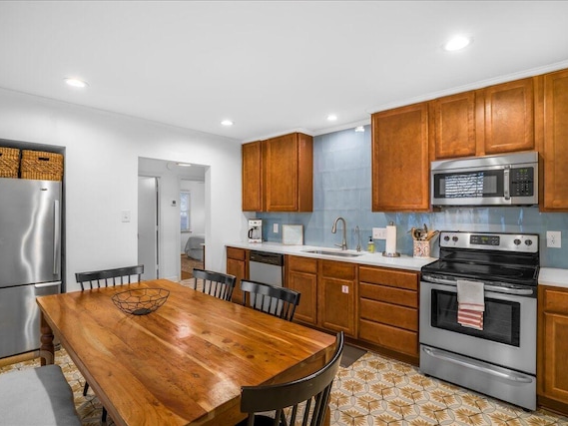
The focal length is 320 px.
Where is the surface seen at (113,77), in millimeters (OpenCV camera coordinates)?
(-1362, -1082, 2495)

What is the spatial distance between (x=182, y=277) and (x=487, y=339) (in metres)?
5.14

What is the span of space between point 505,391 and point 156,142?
3995mm

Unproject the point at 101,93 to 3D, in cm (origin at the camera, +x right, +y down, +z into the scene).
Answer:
(-165, -108, 282)

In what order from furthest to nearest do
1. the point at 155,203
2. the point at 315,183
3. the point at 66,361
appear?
the point at 155,203 > the point at 315,183 > the point at 66,361

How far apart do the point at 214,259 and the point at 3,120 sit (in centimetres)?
268

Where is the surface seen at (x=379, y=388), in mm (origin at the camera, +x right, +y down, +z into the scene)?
(726, 1335, 2435)

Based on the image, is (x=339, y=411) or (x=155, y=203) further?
(x=155, y=203)

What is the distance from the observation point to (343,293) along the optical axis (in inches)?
127

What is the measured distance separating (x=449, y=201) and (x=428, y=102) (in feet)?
3.03

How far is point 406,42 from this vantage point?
6.65 feet

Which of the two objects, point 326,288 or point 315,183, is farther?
point 315,183

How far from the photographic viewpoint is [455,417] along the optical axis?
2100 millimetres

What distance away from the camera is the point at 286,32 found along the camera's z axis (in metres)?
1.91

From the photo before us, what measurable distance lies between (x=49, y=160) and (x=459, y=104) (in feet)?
12.3

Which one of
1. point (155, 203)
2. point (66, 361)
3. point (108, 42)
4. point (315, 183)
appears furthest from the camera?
point (155, 203)

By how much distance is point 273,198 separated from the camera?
4.32 m

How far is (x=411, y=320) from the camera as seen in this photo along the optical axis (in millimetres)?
2750

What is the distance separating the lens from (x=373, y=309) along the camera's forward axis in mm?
2991

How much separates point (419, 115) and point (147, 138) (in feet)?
9.63

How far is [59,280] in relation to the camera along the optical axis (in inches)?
116

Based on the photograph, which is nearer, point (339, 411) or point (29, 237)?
point (339, 411)

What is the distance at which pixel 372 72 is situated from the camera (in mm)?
2461
